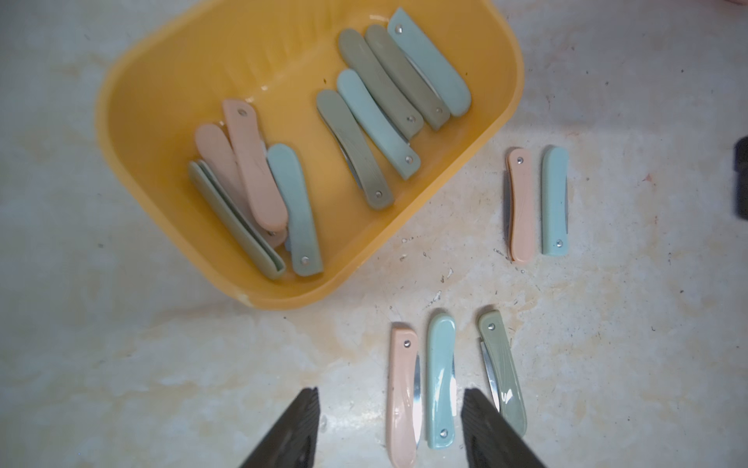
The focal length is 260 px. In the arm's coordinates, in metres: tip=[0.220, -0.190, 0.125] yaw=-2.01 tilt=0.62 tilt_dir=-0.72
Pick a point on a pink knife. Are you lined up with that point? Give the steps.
Pink knife: pixel (399, 396)
Going straight down, the gripper lands at: (352, 331)
Gap right in the image: about 0.036 m
Gap up in the image: about -0.047 m
Image right, in the arm's axes = (cos(yaw), sin(yaw)) = (cos(-2.01), sin(-2.01)) = (-0.425, -0.905)
Image up, in the arm's axes = (-sin(yaw), cos(yaw)) = (0.905, -0.425)
Move = gap right * image right + gap up * image up = 0.036 * (-0.425, -0.905) + (-0.047) * (0.905, -0.425) = (-0.058, -0.013) m
New position = tip + move = (0.220, -0.190) + (-0.058, -0.013) = (0.162, -0.203) m
Distance to move = sqrt((-0.058)^2 + (-0.013)^2) = 0.059 m
Lined up (within 0.02 m)? 0.059 >= 0.02, so no
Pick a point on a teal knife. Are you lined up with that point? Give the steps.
Teal knife: pixel (441, 376)
Going straight down, the gripper lands at: (352, 331)
Gap right in the image: about 0.069 m
Gap up in the image: about -0.034 m
Image right, in the arm's axes = (cos(yaw), sin(yaw)) = (cos(-2.01), sin(-2.01)) = (-0.425, -0.905)
Image up, in the arm's axes = (-sin(yaw), cos(yaw)) = (0.905, -0.425)
Move = gap right * image right + gap up * image up = 0.069 * (-0.425, -0.905) + (-0.034) * (0.905, -0.425) = (-0.060, -0.048) m
New position = tip + move = (0.220, -0.190) + (-0.060, -0.048) = (0.160, -0.238) m
Distance to move = sqrt((-0.060)^2 + (-0.048)^2) = 0.077 m
Lined up (within 0.02 m)? 0.077 >= 0.02, so no
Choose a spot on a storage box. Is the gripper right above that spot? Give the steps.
Storage box: pixel (181, 73)
Going straight down, the gripper lands at: (352, 331)
Gap right in the image: about -0.109 m
Gap up in the image: about 0.155 m
Image right, in the arm's axes = (cos(yaw), sin(yaw)) = (cos(-2.01), sin(-2.01)) = (-0.425, -0.905)
Image up, in the arm's axes = (-sin(yaw), cos(yaw)) = (0.905, -0.425)
Move = gap right * image right + gap up * image up = -0.109 * (-0.425, -0.905) + 0.155 * (0.905, -0.425) = (0.187, 0.033) m
New position = tip + move = (0.220, -0.190) + (0.187, 0.033) = (0.407, -0.157) m
Distance to move = sqrt(0.187^2 + 0.033^2) = 0.190 m
Lined up (within 0.02 m)? 0.190 >= 0.02, so no
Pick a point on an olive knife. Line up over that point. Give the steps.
Olive knife: pixel (504, 372)
Going straight down, the gripper lands at: (352, 331)
Gap right in the image: about 0.126 m
Gap up in the image: about -0.035 m
Image right, in the arm's axes = (cos(yaw), sin(yaw)) = (cos(-2.01), sin(-2.01)) = (-0.425, -0.905)
Image up, in the arm's axes = (-sin(yaw), cos(yaw)) = (0.905, -0.425)
Move = gap right * image right + gap up * image up = 0.126 * (-0.425, -0.905) + (-0.035) * (0.905, -0.425) = (-0.085, -0.099) m
New position = tip + move = (0.220, -0.190) + (-0.085, -0.099) = (0.135, -0.289) m
Distance to move = sqrt((-0.085)^2 + (-0.099)^2) = 0.130 m
Lined up before the move (within 0.02 m)? 0.130 >= 0.02, so no
